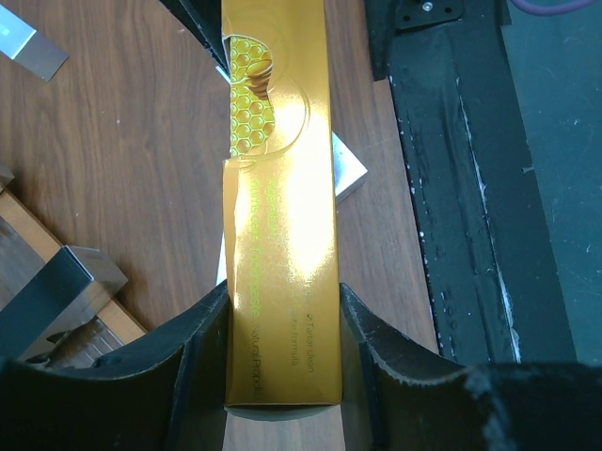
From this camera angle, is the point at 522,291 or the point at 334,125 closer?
the point at 522,291

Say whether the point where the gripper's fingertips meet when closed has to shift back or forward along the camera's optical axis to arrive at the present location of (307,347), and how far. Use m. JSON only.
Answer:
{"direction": "back", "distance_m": 0.036}

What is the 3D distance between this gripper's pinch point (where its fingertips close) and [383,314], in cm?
20.7

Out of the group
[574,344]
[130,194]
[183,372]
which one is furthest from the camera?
[130,194]

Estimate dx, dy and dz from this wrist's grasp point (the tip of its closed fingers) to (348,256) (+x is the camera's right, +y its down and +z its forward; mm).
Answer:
(47, 1, 194)

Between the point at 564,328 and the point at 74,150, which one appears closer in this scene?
the point at 564,328

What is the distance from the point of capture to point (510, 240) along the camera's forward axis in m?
0.32

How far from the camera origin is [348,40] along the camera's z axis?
37.2cm

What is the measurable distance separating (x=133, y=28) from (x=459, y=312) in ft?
1.46

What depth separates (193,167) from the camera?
1.211 ft

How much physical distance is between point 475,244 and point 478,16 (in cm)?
22.4

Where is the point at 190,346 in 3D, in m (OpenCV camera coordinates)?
(-0.026, 0.026, 0.082)

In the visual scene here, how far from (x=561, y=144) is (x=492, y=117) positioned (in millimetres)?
65

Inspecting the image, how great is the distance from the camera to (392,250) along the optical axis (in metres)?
0.34

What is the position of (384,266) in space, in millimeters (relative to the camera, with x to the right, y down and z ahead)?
(71, 35, 338)

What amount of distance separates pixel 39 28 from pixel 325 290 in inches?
19.28

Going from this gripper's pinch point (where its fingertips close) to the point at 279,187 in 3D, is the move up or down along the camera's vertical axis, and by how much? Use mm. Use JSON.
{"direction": "up", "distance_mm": 38}

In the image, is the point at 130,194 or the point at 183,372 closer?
the point at 183,372

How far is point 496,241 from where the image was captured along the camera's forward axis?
1.067ft

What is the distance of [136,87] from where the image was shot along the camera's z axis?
0.39 m

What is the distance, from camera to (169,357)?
7.2 centimetres

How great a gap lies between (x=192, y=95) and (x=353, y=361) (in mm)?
364

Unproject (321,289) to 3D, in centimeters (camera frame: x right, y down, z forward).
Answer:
(0.4, 1.9, 11.6)

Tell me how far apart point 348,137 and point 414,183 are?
7.7cm

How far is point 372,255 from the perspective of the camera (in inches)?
13.41

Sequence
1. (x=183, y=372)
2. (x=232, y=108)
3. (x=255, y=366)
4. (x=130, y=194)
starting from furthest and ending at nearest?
(x=130, y=194), (x=232, y=108), (x=255, y=366), (x=183, y=372)

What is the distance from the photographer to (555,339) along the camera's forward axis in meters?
0.31
